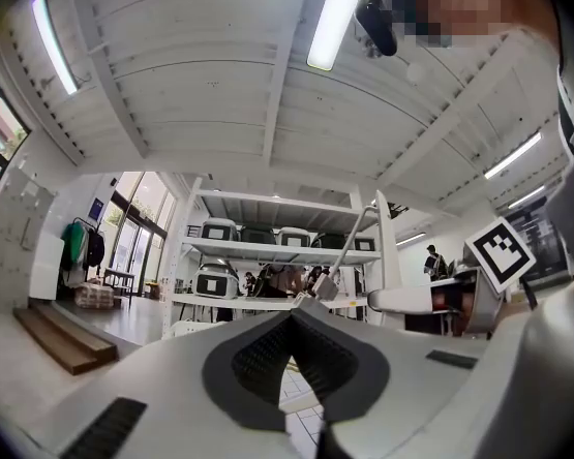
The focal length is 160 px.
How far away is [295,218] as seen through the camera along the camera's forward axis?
1.655 m

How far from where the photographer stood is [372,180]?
8.106 feet

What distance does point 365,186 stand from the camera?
94.24 inches

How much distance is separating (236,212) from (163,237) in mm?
4347

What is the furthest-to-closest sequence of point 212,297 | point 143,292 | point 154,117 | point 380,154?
point 143,292
point 380,154
point 154,117
point 212,297

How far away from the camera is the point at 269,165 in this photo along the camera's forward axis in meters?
2.085

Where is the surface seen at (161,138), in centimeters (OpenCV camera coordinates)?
(-163.9, -124.3, 155.9)

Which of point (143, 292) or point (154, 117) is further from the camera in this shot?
point (143, 292)

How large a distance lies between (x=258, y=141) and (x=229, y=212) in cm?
102.9

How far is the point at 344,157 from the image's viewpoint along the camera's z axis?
2100 mm

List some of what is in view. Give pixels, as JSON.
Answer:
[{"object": "hanger", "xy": [94, 224]}]

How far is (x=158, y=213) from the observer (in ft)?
13.089

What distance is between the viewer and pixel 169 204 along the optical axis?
14.842 ft

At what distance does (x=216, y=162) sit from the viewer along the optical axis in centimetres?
194.3

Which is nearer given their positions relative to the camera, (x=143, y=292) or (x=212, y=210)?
(x=212, y=210)

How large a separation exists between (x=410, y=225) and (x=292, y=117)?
4.806 metres

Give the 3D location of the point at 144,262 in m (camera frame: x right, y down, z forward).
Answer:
(-3.895, 0.858, 3.272)

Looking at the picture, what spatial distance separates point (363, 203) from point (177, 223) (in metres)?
5.328
